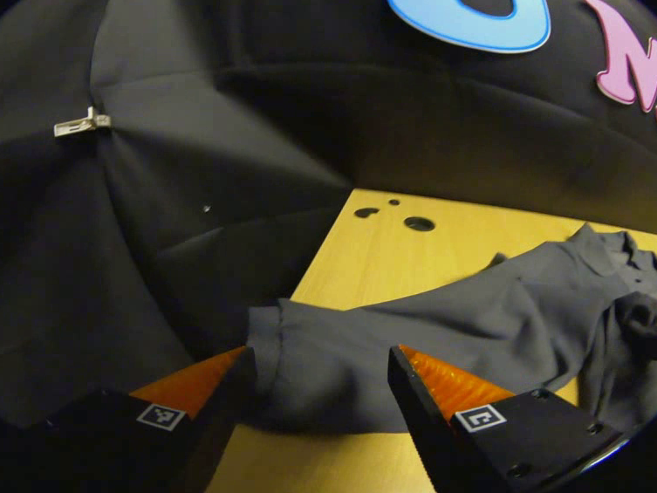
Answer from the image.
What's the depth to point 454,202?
50.5 centimetres
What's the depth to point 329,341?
22.1 centimetres
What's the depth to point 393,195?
53.1 centimetres
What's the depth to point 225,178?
45.1 centimetres
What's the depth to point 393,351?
14.1 centimetres
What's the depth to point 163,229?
43.0 centimetres
